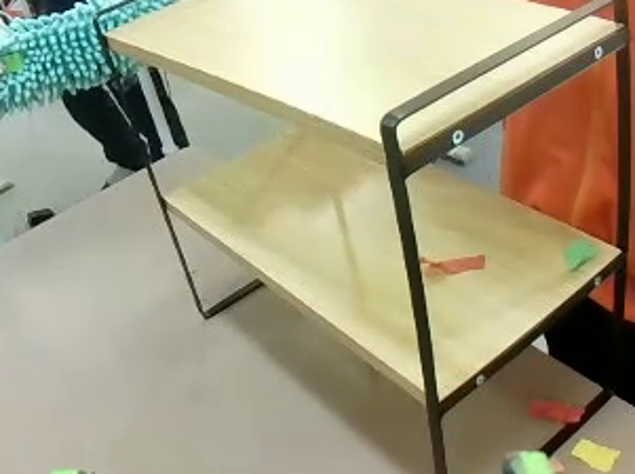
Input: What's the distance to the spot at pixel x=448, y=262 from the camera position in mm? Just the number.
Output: 576
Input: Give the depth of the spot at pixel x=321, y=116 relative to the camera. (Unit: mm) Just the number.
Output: 429
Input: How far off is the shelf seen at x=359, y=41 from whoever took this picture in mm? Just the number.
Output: 509
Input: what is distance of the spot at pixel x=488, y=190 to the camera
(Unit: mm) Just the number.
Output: 636
